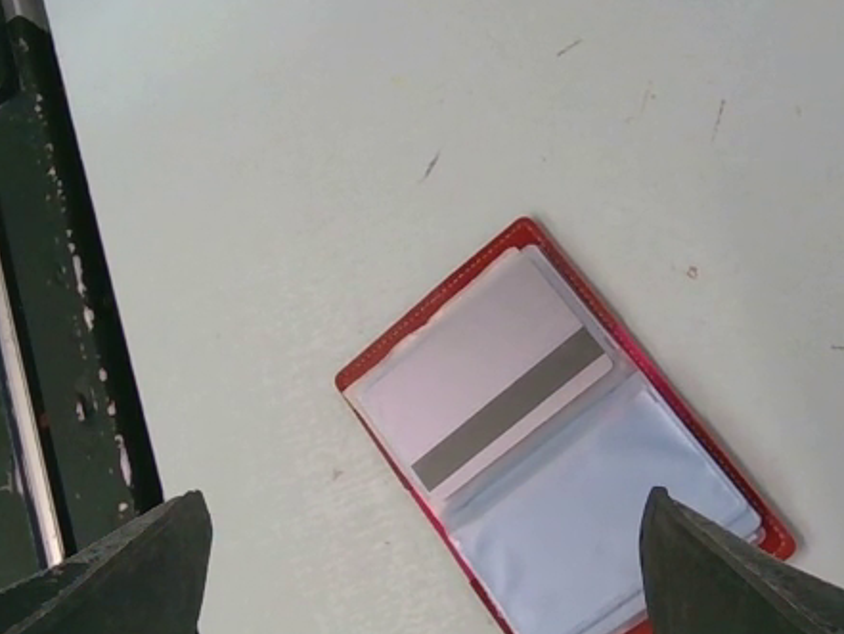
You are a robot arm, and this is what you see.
(1) Which way does the whitish grey-striped card at (481,372) slide in the picture if it's pulled away from the black mounting rail at (52,307), right or left?
Solution: right
(2) Turning the image 90 degrees counterclockwise, in which half would the red card holder at (561,460) land, top or bottom?
Solution: top
(3) If a caption for this image read 'the whitish grey-striped card at (481,372) is on the left, the black mounting rail at (52,307) is on the right', would the caption contain an error?
Solution: yes
